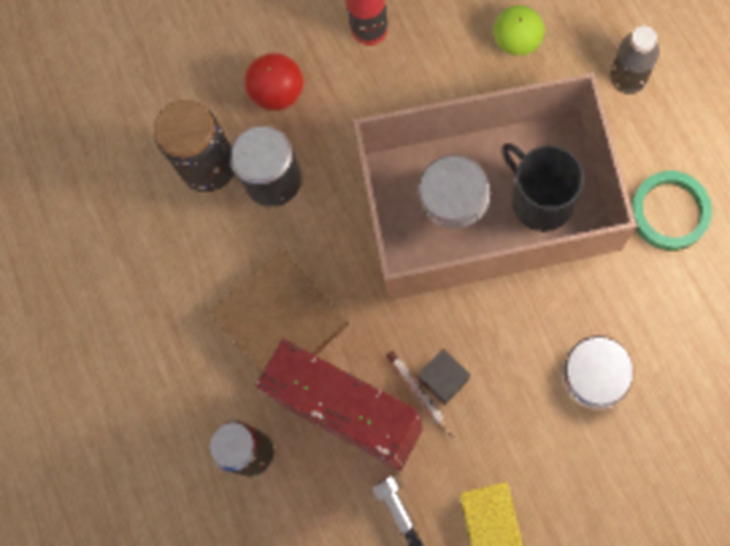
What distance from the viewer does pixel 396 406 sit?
1159 mm

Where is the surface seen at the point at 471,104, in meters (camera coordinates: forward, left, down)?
(1.346, -0.130, -0.204)

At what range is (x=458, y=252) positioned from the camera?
4.646 feet

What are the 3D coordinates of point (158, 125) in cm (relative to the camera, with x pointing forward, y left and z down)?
(132.2, 23.8, -17.2)

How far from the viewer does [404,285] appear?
1.341m

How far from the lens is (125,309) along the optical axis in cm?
143.4

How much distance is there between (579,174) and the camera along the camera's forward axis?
4.357ft

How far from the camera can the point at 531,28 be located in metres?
1.416

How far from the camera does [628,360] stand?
4.395ft

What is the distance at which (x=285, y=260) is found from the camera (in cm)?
140.0

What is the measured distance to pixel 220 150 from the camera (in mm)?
1363

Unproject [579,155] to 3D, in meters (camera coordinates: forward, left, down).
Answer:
(1.432, -0.280, -0.151)
